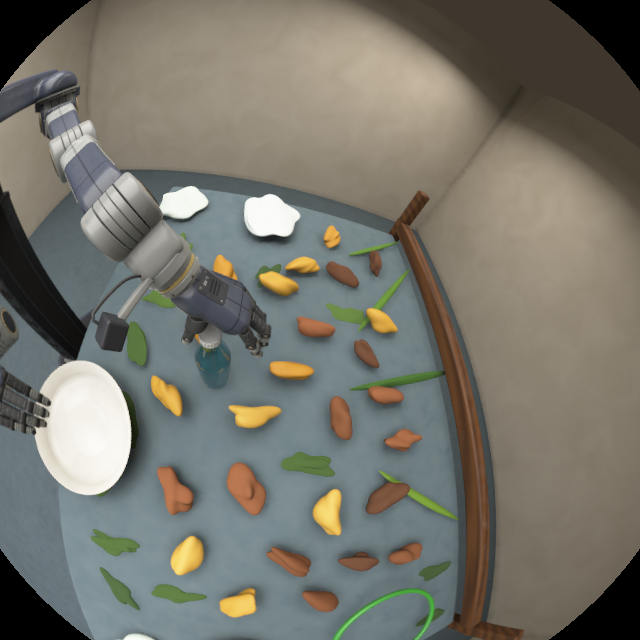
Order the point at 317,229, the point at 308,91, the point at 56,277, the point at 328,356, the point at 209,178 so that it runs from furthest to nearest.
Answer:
1. the point at 209,178
2. the point at 308,91
3. the point at 56,277
4. the point at 317,229
5. the point at 328,356

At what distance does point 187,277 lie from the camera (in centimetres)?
21.6

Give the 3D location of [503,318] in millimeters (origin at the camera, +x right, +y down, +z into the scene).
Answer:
(1623, -13, 1661)

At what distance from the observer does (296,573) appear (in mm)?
261

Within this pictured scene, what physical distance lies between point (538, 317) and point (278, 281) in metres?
1.984

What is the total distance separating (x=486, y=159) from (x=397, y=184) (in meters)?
1.153

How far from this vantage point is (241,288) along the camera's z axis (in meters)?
0.304

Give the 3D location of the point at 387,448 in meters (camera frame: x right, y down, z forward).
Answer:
(0.161, 0.306, 0.492)

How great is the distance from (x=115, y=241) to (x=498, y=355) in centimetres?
234.8

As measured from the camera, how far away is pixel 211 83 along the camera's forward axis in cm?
124.0

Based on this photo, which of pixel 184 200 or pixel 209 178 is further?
pixel 209 178

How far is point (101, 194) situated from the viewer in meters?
0.135

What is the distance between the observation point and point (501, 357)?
162.9cm

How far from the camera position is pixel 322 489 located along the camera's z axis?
1.308ft

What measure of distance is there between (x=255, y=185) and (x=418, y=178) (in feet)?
6.157

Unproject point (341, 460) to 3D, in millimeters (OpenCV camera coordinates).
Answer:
(46, 301, 446)

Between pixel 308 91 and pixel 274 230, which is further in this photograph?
pixel 308 91

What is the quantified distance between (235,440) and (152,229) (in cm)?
39.0

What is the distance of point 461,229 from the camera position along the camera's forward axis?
2206mm

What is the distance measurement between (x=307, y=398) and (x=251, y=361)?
0.480 feet

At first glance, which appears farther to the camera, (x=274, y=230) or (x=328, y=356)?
(x=274, y=230)

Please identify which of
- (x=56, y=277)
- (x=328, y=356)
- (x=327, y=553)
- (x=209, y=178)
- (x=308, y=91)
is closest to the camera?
(x=327, y=553)

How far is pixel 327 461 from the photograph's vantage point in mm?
431
